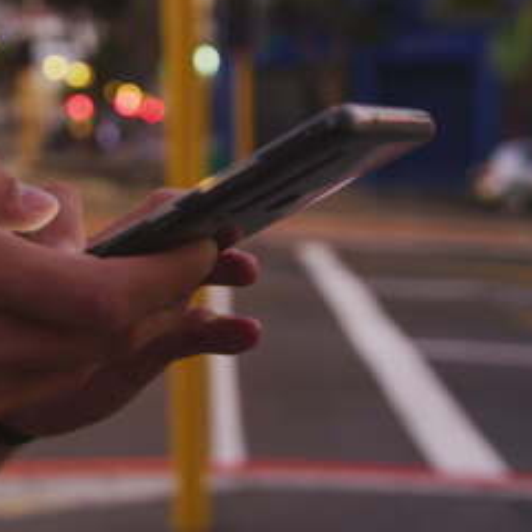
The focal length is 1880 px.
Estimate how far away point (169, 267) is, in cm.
58.3
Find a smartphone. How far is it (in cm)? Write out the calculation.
Pixel: (280, 176)
Opposite edges: (89, 251), (426, 114)
Size in pixels = sqrt((426 - 89)^2 + (251 - 114)^2) = 364 px
Physical size: about 11.5 cm
Distance from the camera = focal length * physical size / size in pixels = 1880 * 11.5 / 364 = 59.4 cm
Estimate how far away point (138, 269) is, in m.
0.57
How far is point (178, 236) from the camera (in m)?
0.60
